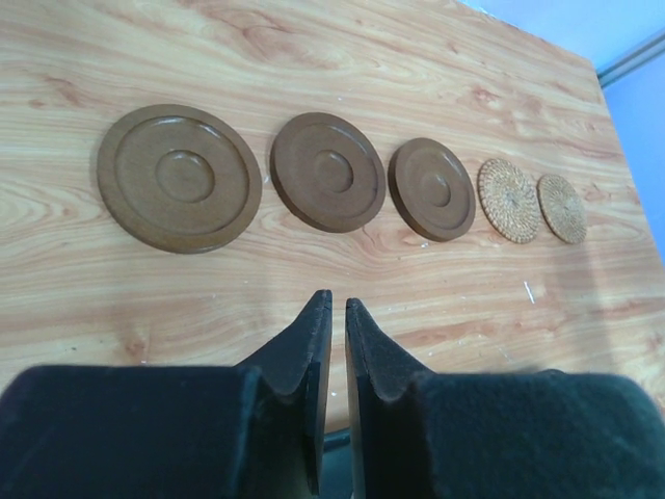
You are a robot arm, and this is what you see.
Operator: please estimate depth for the spot at (235,369)
Robot: Approximately 35 mm.
Operator: Tell which is farther away: the spot at (484,210) or the spot at (27,233).
Robot: The spot at (484,210).
Operator: How far off is the spot at (235,369) from the spot at (484,210)?
Robot: Approximately 456 mm.
Operator: Quick one: how much further out is the spot at (245,224) than the spot at (128,224)?
Robot: Approximately 39 mm.
Operator: Which is nearer to the camera, would you say: the spot at (620,126) or the spot at (229,238)?
Robot: The spot at (229,238).
Operator: Say how far the spot at (245,224) is from the spot at (27,233).
Robot: Approximately 129 mm.
